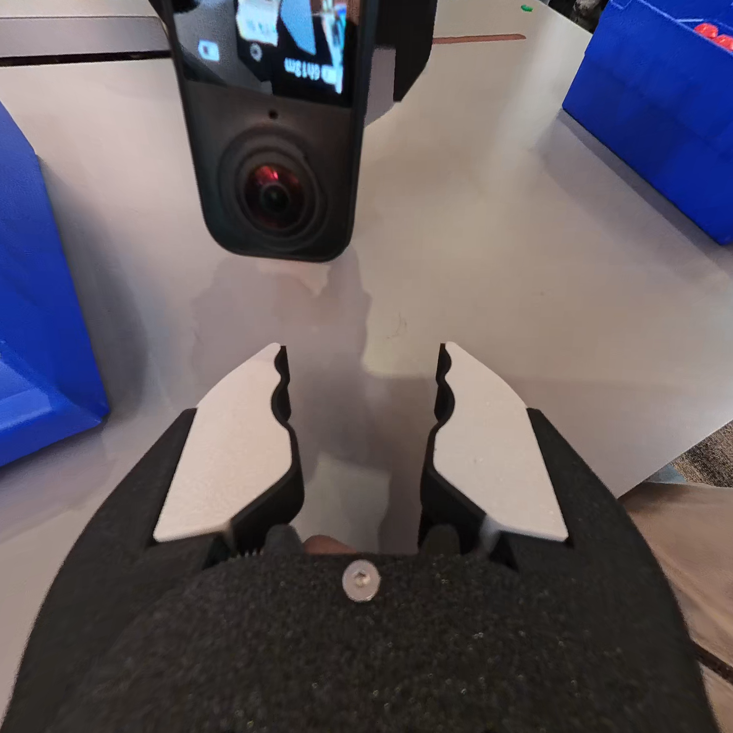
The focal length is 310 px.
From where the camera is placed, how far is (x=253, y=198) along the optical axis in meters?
0.084

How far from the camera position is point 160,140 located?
0.287 m

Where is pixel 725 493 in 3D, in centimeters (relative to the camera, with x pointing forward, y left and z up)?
(20.6, -24.0, -8.5)

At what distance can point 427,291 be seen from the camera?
24.2 cm

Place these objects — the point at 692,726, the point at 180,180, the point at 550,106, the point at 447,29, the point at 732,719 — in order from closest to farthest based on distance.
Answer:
the point at 692,726 < the point at 732,719 < the point at 180,180 < the point at 550,106 < the point at 447,29

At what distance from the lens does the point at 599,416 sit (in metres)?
0.209

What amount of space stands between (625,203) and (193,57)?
1.376 ft

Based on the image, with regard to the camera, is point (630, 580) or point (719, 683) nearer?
point (630, 580)

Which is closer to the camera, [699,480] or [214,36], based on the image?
[214,36]

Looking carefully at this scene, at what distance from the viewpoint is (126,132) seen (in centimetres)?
28.7

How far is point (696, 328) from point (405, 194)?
27.4 centimetres

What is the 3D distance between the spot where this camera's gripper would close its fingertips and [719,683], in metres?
0.241

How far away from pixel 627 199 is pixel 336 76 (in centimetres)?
40.3

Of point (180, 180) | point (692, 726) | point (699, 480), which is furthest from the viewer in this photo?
point (699, 480)

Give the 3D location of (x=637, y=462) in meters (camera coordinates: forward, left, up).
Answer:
(0.197, -0.174, -0.061)

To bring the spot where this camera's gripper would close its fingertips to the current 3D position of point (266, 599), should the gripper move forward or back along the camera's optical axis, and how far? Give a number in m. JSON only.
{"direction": "back", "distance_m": 0.096}

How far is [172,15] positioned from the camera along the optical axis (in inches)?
2.41

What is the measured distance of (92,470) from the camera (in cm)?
16.2

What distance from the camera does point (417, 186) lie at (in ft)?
0.983

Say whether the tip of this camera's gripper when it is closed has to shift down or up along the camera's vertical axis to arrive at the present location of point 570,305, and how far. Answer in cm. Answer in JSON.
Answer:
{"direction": "up", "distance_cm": 4.0}

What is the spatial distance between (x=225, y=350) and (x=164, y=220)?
133mm

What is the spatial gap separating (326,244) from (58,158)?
13.08 inches

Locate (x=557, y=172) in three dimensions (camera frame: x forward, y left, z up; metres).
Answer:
(0.338, -0.210, 0.213)

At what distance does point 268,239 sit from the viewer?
0.301 ft

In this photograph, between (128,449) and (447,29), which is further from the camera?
(447,29)

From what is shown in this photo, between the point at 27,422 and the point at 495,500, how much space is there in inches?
6.84

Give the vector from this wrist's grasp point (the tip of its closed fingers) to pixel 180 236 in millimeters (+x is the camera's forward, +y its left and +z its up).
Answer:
(96, 144, 91)
